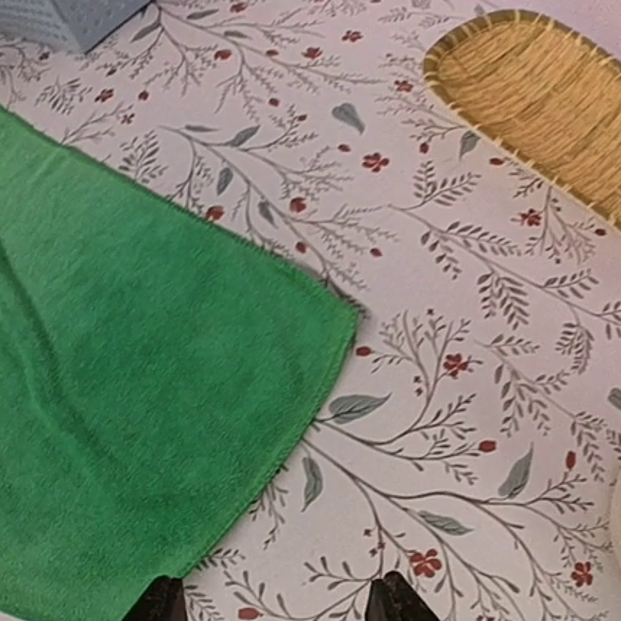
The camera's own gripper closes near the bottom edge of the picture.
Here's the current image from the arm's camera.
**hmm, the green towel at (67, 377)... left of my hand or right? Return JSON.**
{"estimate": "left"}

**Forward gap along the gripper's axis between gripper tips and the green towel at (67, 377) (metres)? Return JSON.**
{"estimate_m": 0.184}

